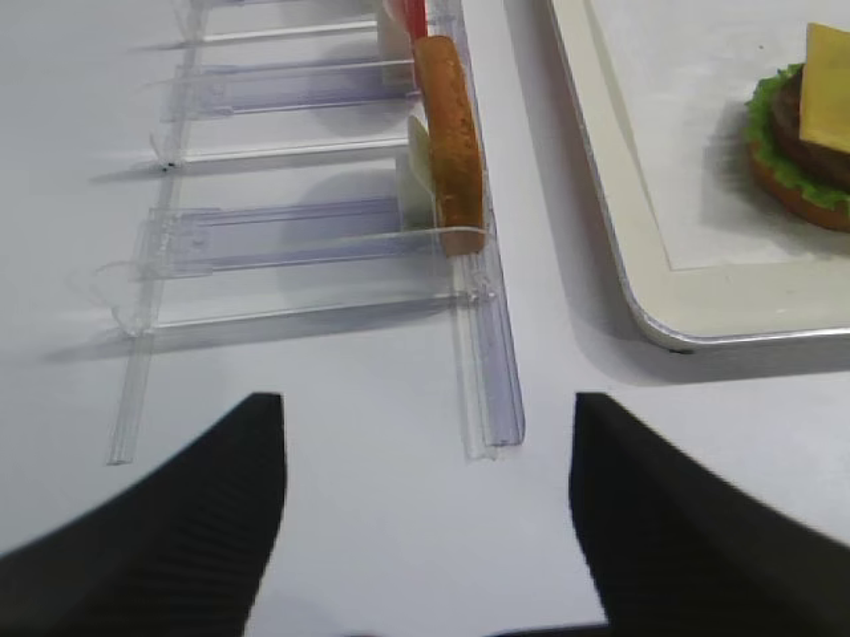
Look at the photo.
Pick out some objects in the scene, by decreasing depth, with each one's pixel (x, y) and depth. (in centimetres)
- clear acrylic rack: [295, 195]; 36.4 cm
- green lettuce: [786, 173]; 32.0 cm
- white tray: [708, 291]; 31.5 cm
- brown burger patty: [832, 167]; 30.7 cm
- brown sausage: [456, 162]; 25.8 cm

